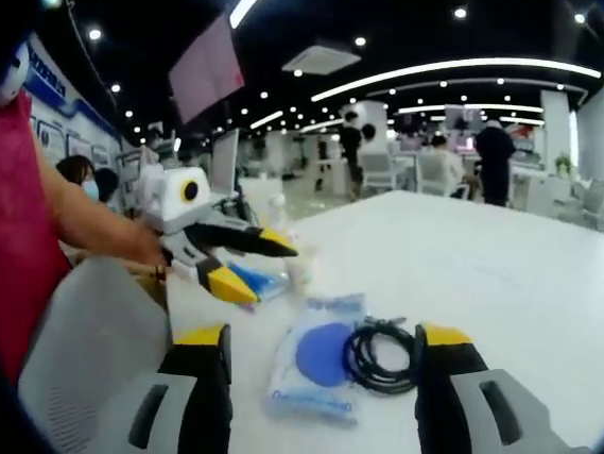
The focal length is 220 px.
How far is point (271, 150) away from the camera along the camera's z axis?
505.5 cm

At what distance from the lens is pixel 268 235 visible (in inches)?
10.45

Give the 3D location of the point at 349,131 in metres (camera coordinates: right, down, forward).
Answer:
(0.766, -1.584, 3.428)

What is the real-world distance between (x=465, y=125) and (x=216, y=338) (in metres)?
3.59

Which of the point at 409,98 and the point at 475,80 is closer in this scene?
the point at 475,80

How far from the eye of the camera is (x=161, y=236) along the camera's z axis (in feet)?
0.71

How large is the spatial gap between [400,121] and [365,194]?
54.26 inches

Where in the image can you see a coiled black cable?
(384,355)

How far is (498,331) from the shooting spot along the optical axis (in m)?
0.21

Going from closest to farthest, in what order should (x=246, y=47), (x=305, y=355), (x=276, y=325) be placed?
(x=305, y=355) → (x=276, y=325) → (x=246, y=47)

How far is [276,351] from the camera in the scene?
28.7 cm

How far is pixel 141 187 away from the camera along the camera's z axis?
0.671 ft

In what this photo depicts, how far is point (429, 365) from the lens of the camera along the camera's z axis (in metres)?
0.07

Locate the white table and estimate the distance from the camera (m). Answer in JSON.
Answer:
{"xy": [507, 286], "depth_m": 0.289}

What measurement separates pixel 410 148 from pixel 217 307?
3.69m

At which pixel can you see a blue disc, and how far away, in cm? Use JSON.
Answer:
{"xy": [308, 363], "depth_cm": 25.2}

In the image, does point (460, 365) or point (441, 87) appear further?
point (441, 87)

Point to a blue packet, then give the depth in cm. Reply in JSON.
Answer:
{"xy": [255, 281], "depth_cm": 42.0}

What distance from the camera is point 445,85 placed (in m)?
3.71

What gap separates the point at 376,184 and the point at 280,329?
2889 millimetres

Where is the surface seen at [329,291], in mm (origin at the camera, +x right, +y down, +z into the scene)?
(52, 124, 417)
